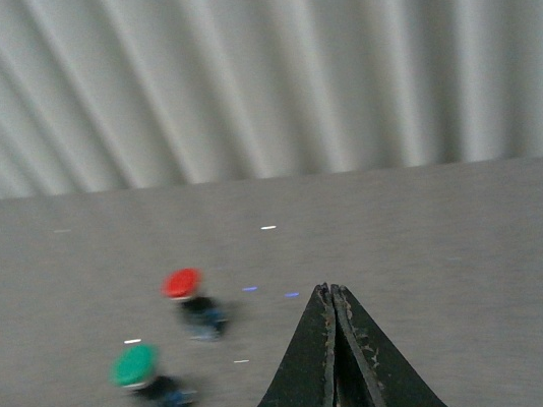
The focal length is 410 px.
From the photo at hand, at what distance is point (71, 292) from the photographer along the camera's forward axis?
23.86 inches

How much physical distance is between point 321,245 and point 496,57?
1.038 feet

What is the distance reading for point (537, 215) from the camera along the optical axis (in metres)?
0.424

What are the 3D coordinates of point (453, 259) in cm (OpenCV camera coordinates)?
(18.8, 5.9, 41.2)

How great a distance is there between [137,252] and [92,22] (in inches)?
14.61

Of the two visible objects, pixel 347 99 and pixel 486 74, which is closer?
pixel 486 74

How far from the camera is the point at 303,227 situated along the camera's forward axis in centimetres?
54.8

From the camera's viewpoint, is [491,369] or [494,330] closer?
[491,369]

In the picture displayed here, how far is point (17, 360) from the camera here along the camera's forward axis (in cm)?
51.9

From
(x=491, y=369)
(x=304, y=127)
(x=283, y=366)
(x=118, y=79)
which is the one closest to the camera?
(x=283, y=366)

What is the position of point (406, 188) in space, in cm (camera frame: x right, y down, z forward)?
(18.3, -2.0, 54.4)

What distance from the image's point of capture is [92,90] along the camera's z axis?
2.385ft

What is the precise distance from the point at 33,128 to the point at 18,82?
0.104 m

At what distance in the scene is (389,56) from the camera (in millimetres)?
537

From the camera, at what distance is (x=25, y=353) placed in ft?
1.727

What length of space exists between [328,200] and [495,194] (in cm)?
21.4

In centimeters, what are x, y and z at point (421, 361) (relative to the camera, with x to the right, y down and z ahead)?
(12.5, 13.2, 33.1)

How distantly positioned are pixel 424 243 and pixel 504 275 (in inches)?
3.57

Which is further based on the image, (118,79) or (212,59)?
(118,79)

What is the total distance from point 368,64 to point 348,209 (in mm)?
202

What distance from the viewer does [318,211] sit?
1.858 feet

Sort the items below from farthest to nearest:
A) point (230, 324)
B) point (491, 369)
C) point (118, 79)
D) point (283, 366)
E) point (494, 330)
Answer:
point (118, 79) > point (230, 324) > point (494, 330) > point (491, 369) > point (283, 366)

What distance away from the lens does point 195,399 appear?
0.375m
